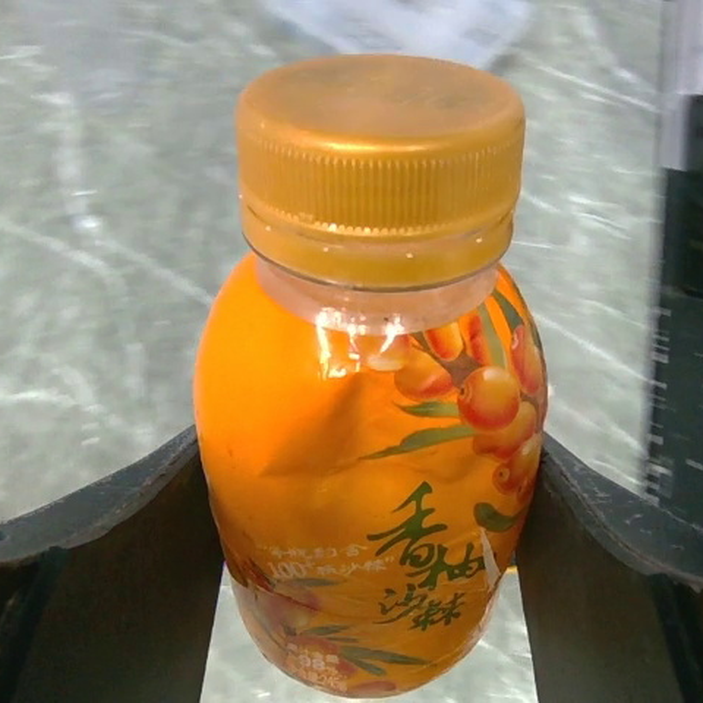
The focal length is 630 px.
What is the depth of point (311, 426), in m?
0.09
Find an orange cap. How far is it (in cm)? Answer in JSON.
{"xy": [377, 135], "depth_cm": 7.3}
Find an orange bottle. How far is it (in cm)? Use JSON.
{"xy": [372, 388], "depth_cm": 8.8}
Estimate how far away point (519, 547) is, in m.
0.13
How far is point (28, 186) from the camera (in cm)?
50.0
